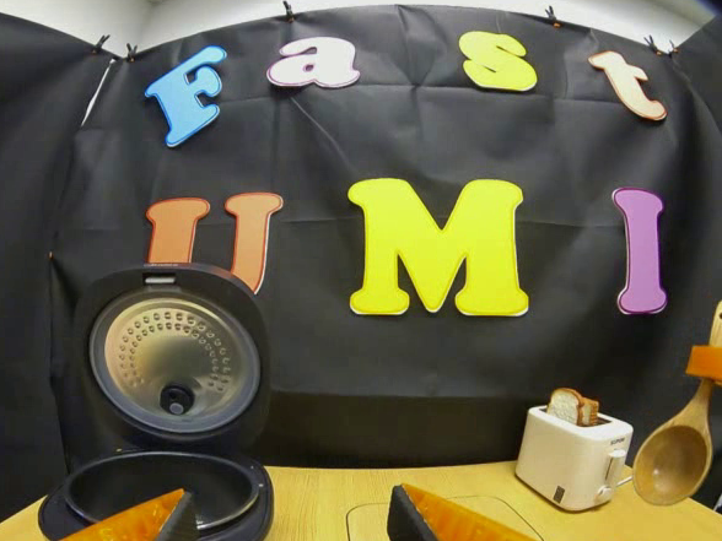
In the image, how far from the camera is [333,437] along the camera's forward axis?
645mm

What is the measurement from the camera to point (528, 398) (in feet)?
2.087

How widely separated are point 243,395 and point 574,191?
2.261 feet

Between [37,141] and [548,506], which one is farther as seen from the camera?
[37,141]

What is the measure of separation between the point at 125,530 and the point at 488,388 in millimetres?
656

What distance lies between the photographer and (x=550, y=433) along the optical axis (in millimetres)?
521

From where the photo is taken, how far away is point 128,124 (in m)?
0.835

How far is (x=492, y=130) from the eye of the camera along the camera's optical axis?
70.7 cm

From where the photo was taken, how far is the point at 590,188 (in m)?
0.653

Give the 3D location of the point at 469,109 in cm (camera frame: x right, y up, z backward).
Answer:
(23.2, 38.0, -72.1)

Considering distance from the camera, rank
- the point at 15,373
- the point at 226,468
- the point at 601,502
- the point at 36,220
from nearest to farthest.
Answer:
the point at 226,468 → the point at 601,502 → the point at 15,373 → the point at 36,220

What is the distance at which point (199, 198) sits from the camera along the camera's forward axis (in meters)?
0.767

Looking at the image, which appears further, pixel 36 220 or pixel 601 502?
pixel 36 220

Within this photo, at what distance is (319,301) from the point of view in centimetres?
69.0

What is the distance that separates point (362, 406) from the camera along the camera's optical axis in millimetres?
647

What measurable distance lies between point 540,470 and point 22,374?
104.4 centimetres

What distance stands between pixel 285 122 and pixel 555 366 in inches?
30.27

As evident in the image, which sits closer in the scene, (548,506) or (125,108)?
(548,506)

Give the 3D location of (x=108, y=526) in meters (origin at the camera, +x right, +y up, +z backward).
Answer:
(-0.079, -0.092, -0.079)

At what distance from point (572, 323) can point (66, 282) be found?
1039 millimetres

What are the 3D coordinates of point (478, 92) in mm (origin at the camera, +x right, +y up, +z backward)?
(260, 435, -725)

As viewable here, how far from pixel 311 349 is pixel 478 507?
1.379ft

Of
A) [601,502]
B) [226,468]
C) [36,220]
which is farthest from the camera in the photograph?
[36,220]
